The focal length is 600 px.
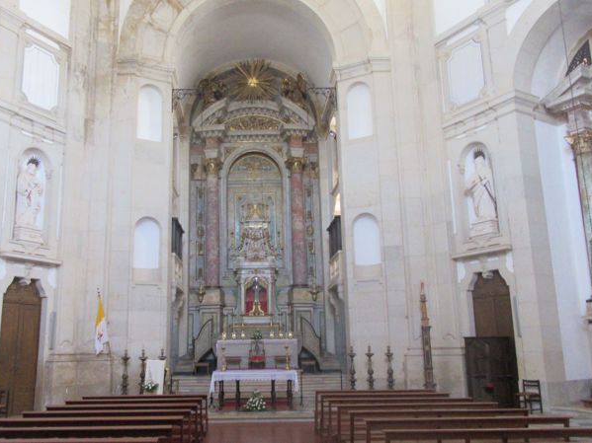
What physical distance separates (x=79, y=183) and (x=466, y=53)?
10.3 meters

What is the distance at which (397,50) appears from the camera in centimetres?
1664

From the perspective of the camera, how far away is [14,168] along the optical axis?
13448 millimetres

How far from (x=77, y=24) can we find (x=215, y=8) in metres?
4.46

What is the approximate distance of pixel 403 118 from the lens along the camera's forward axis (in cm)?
1615

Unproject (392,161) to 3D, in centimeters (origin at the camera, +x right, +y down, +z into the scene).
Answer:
(255, -160, 1605)

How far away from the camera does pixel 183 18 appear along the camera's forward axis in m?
17.2

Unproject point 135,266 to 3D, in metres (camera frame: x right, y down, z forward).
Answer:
(-4.20, 1.19, 15.50)

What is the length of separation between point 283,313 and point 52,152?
39.4 ft

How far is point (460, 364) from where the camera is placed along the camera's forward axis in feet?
47.0

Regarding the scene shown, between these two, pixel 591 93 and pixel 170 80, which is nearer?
pixel 591 93

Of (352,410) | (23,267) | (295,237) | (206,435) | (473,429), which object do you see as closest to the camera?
(473,429)

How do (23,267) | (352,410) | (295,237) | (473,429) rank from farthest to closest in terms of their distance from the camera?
(295,237)
(23,267)
(352,410)
(473,429)

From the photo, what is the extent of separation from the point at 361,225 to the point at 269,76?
465 inches

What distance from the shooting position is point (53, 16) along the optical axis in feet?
49.3

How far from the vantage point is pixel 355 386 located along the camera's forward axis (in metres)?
15.0

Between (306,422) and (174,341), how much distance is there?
11.4 meters

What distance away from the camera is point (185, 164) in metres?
25.1

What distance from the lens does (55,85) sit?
14879mm

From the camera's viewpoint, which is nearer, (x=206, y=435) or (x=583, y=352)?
(x=206, y=435)

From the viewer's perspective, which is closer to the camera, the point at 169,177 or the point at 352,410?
the point at 352,410

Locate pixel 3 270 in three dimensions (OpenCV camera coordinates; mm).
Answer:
(-6442, 1089, 12863)

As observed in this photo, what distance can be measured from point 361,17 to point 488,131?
5.23m
